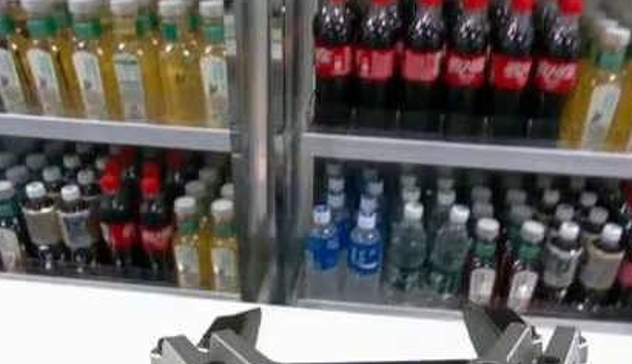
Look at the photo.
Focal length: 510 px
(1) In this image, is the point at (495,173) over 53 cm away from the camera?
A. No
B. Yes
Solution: B. Yes
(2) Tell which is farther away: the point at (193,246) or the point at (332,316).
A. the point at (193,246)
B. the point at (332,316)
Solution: A. the point at (193,246)
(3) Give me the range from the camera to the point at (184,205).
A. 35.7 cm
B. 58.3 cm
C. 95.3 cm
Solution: C. 95.3 cm
